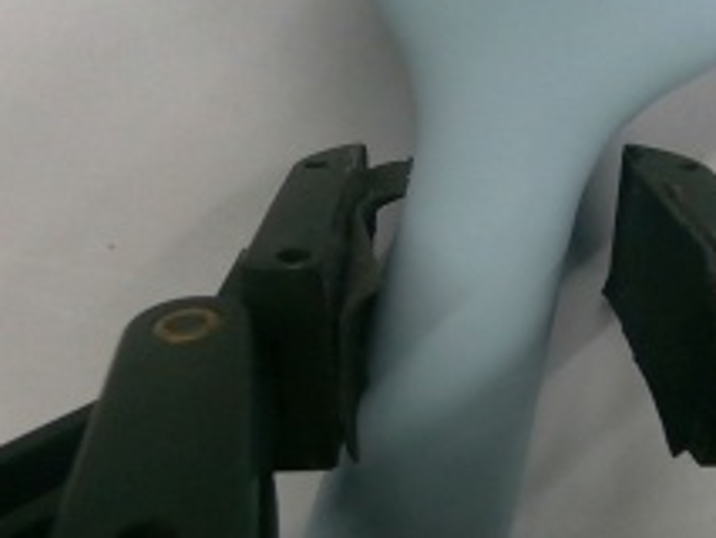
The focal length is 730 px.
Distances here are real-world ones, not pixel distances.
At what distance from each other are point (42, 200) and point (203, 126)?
0.03 m

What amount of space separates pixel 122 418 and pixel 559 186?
5.1cm

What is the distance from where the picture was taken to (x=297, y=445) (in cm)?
8.0

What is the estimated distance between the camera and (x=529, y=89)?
0.253 feet

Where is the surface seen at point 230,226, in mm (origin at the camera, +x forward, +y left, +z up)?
(117, 19, 7)

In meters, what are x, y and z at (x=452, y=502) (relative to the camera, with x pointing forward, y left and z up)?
(0.089, -0.012, -0.028)

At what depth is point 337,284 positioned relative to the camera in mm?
79

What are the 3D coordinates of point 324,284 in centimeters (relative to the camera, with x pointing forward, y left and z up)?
(7.5, 0.3, -0.1)

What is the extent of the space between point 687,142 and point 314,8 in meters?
0.06

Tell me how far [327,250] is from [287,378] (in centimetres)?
1.4

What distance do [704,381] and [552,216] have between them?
0.97 inches

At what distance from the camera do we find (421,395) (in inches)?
3.38

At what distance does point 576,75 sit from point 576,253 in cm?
3.9

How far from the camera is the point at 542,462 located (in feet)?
0.36

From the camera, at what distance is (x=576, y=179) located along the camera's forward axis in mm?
82

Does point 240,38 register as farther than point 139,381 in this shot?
Yes

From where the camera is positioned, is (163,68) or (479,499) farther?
(163,68)

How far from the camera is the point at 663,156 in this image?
90mm

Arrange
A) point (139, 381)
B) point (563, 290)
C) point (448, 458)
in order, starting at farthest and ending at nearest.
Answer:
1. point (563, 290)
2. point (448, 458)
3. point (139, 381)

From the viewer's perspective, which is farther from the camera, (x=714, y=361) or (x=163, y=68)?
(x=163, y=68)

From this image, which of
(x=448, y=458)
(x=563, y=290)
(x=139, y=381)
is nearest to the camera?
(x=139, y=381)

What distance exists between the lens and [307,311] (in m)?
0.07

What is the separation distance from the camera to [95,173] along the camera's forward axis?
0.395 ft
